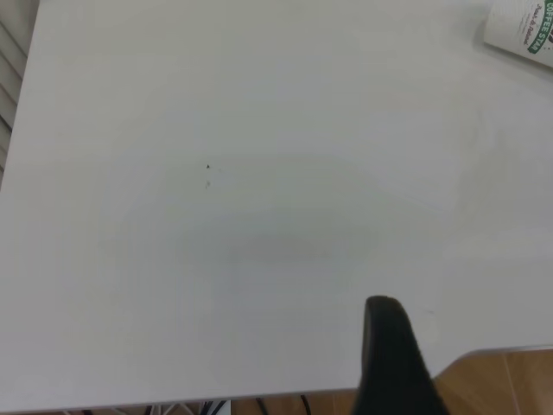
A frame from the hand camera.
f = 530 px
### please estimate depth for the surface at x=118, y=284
19.6 inches

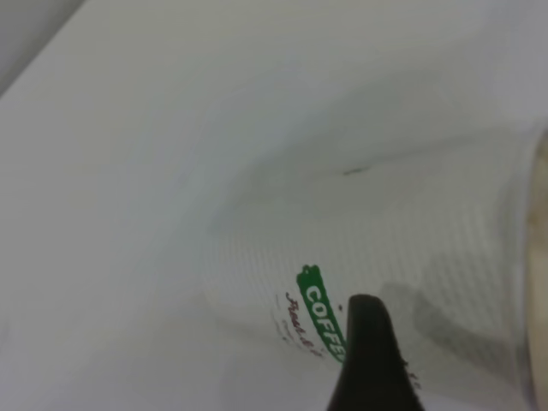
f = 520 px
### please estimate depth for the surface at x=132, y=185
12.4 inches

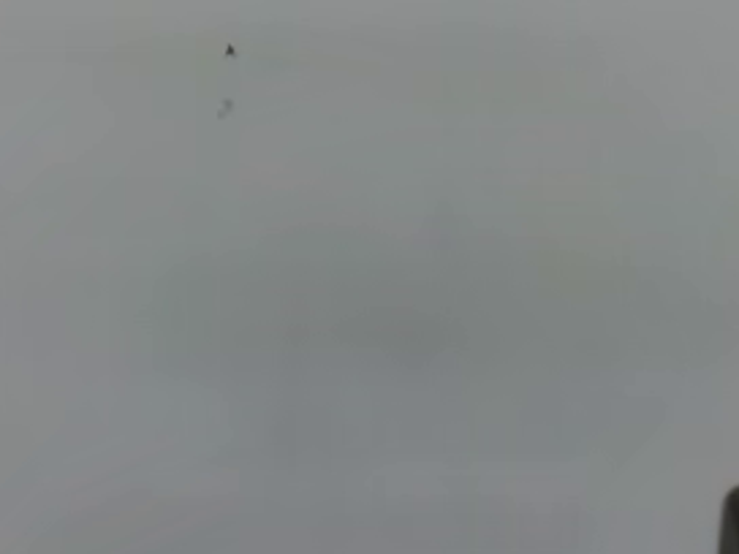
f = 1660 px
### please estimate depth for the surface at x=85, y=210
20.8 inches

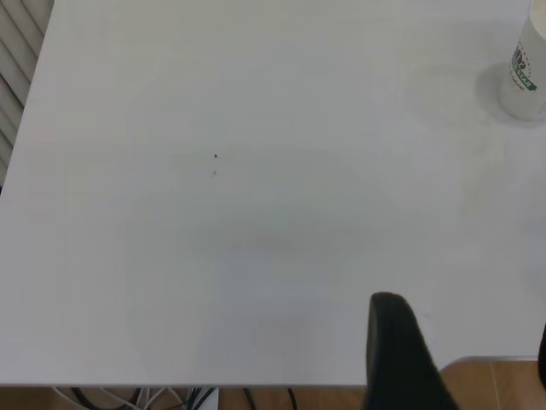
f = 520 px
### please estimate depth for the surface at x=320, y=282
19.2 inches

